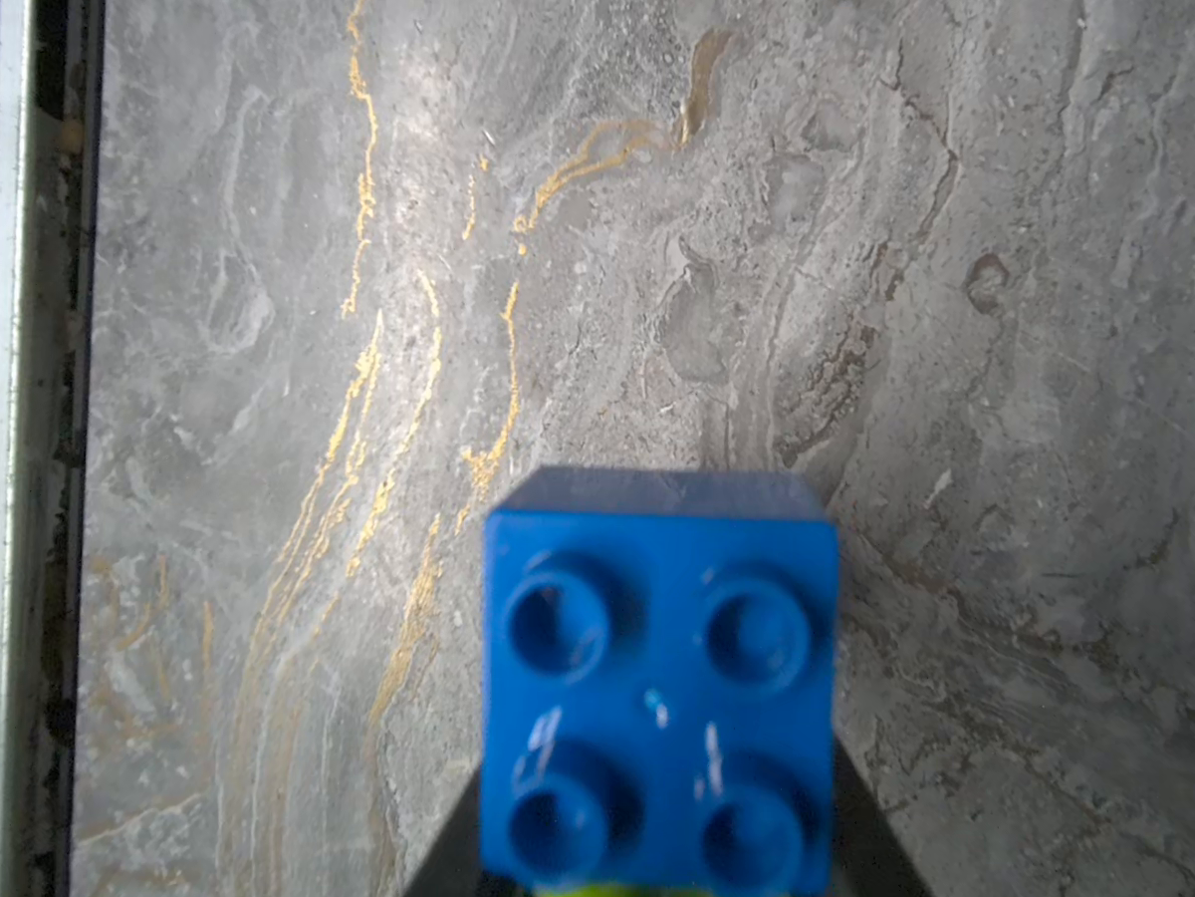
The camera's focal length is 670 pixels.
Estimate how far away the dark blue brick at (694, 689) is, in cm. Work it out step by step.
Physical span ≈ 3.2 cm
Edge pixels: (482, 684), (832, 693)
Span in the image = √((832 - 482)² + (693 - 684)²) = 350 px
Distance = focal length × physical span / span in the image = 670 × 3.2 / 350 = 6.1 cm
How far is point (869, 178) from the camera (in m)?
0.178
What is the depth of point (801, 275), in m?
0.180
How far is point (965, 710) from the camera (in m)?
0.186
